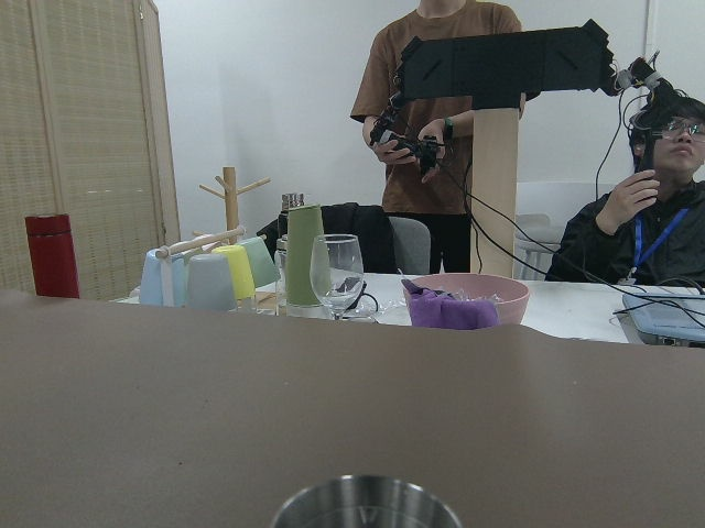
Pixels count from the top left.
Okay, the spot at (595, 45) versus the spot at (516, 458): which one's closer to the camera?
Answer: spot at (516, 458)
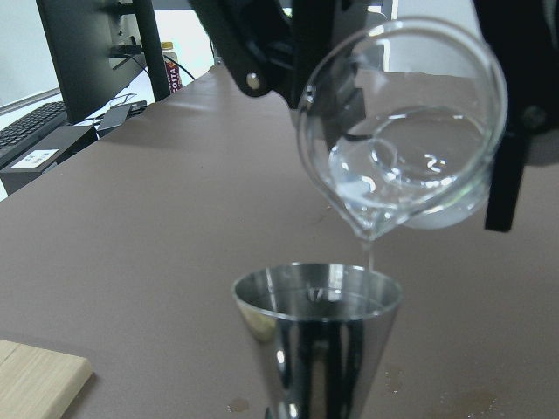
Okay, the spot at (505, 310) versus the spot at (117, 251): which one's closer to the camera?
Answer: spot at (505, 310)
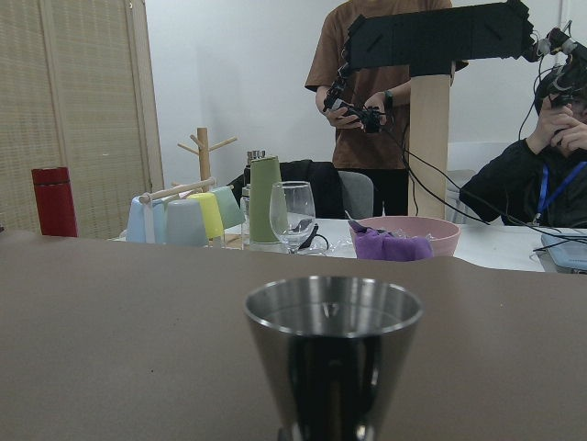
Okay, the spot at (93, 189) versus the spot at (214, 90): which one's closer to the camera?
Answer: spot at (93, 189)
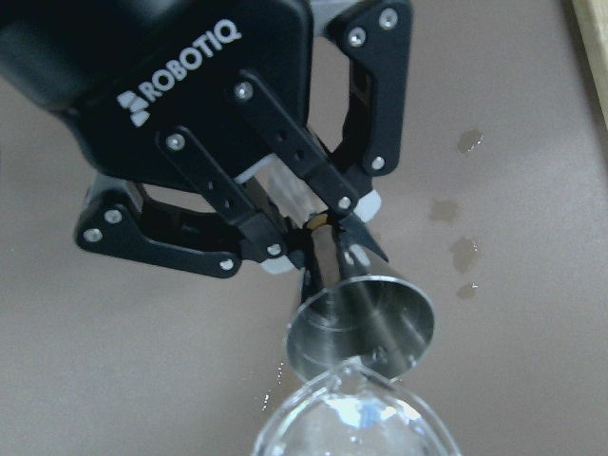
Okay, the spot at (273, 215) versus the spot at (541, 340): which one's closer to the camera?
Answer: spot at (273, 215)
